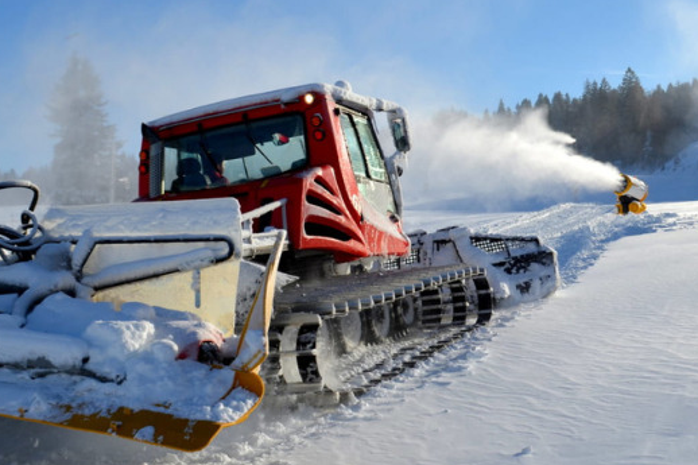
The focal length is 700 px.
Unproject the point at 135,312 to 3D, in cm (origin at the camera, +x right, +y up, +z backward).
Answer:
(-99, -37, -319)

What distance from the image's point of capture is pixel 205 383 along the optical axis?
288 cm

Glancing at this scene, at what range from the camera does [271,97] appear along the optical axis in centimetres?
574

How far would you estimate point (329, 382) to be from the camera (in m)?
5.20

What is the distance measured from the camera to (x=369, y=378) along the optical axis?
17.3 ft

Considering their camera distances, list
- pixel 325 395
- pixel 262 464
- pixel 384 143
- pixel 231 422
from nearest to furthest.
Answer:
pixel 231 422
pixel 262 464
pixel 325 395
pixel 384 143

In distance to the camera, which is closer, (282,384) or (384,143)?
(282,384)

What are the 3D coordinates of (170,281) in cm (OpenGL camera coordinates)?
(-90, -24, -347)

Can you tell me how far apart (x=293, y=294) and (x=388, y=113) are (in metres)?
3.00

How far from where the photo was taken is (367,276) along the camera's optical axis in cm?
602

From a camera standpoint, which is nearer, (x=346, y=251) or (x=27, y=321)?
(x=27, y=321)

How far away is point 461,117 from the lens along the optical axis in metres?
40.4

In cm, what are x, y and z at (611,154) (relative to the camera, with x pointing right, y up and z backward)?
(2853, 854, -7664)

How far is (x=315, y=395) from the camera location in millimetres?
4374

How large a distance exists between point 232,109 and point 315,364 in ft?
8.87

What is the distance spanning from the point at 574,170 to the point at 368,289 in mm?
16089

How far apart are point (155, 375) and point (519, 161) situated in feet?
59.4

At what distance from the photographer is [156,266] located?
343cm

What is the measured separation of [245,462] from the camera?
356cm

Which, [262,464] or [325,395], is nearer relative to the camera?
[262,464]

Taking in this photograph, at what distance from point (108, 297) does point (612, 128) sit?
79908 millimetres

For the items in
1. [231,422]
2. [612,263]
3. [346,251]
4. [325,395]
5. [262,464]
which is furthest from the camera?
[612,263]

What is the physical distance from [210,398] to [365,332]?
3937 millimetres
